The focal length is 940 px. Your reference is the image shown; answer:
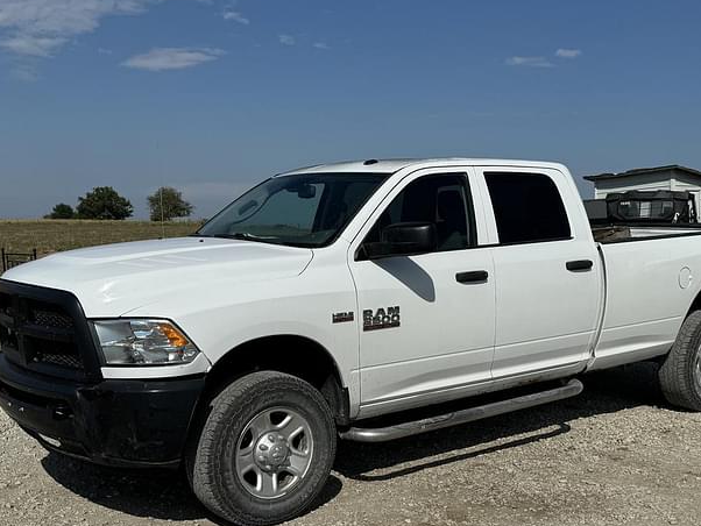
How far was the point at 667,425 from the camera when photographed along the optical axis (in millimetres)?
7048

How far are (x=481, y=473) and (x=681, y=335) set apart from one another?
2.42m

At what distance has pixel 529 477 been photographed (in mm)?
5747

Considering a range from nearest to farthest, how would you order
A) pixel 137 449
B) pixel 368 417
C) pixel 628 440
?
pixel 137 449 → pixel 368 417 → pixel 628 440

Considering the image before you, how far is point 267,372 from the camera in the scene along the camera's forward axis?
16.2ft

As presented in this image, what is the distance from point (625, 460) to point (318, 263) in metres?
2.58

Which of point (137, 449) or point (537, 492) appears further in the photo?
point (537, 492)

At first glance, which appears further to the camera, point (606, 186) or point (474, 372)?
point (606, 186)

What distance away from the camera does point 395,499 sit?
537 centimetres

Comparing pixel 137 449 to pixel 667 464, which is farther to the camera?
pixel 667 464

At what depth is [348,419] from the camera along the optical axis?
17.5 feet

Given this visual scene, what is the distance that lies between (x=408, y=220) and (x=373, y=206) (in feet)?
1.02

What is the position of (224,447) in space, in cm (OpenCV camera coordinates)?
(-64, 93, 469)

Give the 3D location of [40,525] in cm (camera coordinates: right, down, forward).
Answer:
(-170, 143, 505)

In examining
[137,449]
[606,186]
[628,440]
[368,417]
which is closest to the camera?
[137,449]

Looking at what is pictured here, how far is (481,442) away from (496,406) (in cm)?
80

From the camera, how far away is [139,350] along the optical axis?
4.56 meters

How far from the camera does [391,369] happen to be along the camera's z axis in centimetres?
542

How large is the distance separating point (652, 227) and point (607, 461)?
323cm

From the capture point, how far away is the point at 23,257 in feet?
89.1

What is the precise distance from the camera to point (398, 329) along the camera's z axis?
213 inches

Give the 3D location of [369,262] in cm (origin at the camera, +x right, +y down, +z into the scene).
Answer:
(11, 0, 533)

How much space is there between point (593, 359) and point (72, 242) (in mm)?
36511
